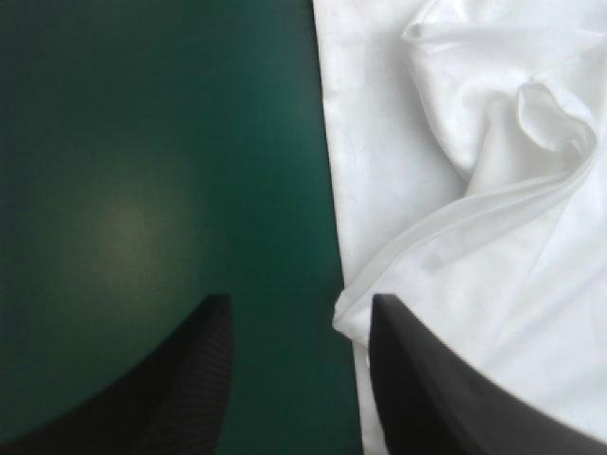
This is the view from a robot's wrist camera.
1. lateral offset of the T-shirt near (x=474, y=190) from the gripper fingers?
[A] left by 0.083m
[B] right by 0.083m
[B]
2. What's the along-axis gap between the gripper tips and the T-shirt near (x=474, y=190)?
[A] 0.197m
[B] 0.344m
[C] 0.112m
[D] 0.602m
[C]
